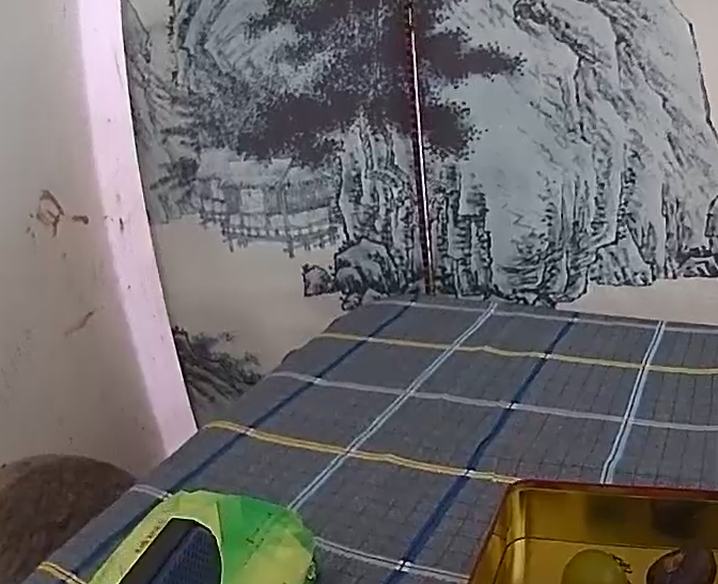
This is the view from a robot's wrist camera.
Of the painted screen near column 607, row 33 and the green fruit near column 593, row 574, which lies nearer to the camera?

the green fruit

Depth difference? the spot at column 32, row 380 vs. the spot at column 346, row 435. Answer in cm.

42.6 cm

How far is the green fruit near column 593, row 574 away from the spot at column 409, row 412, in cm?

28.3 cm

